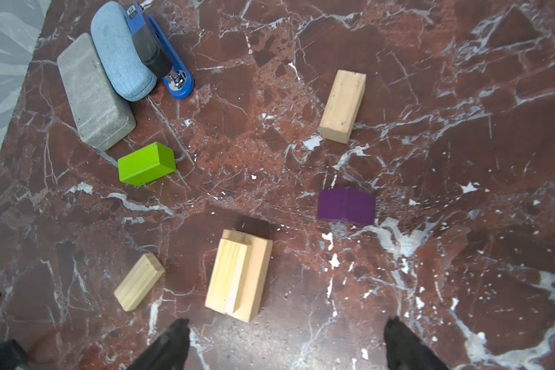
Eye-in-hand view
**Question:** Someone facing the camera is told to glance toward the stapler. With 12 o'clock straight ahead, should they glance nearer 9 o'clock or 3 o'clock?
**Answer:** 3 o'clock

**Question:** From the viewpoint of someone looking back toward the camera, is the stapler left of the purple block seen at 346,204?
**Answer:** no

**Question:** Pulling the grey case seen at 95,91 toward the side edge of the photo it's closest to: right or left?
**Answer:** left

